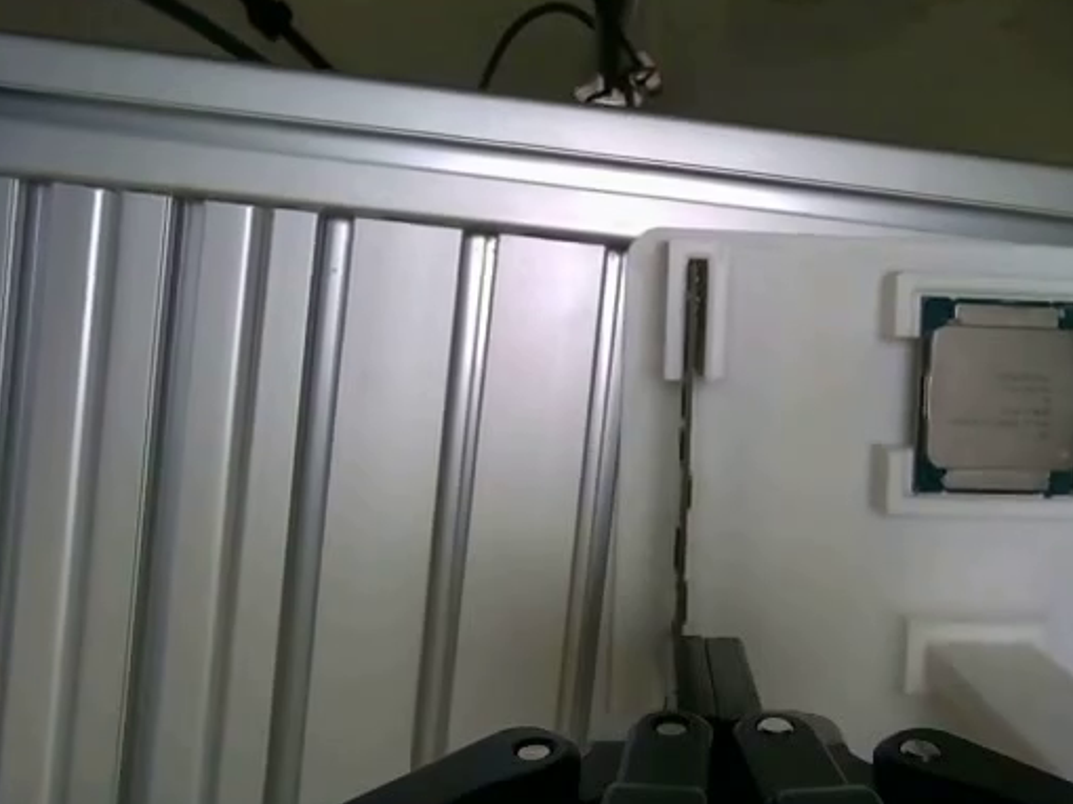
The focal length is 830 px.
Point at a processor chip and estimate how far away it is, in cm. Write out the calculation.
Pixel: (1004, 363)
Edges: (996, 494), (1003, 302)
Apparent size = √((1003 - 996)² + (494 - 302)²) = 192 px
True size ≈ 5.1 cm
Distance = focal length · true size / apparent size = 830 · 5.1 / 192 = 22.0 cm
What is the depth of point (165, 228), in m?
0.224
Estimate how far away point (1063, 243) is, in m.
0.242
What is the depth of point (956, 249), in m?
0.227
